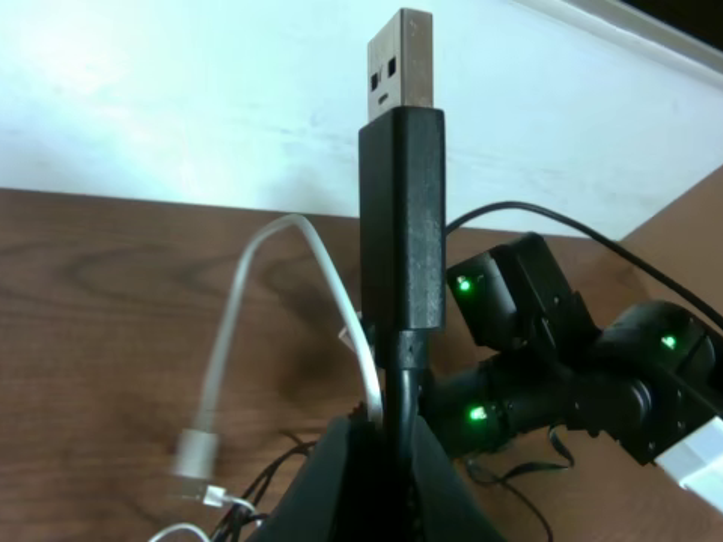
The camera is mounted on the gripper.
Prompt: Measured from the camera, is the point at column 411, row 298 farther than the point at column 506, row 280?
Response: Nope

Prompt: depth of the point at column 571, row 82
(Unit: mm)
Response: It's roughly 585 millimetres from the lens.

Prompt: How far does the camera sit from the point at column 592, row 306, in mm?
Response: Roughly 871 millimetres.

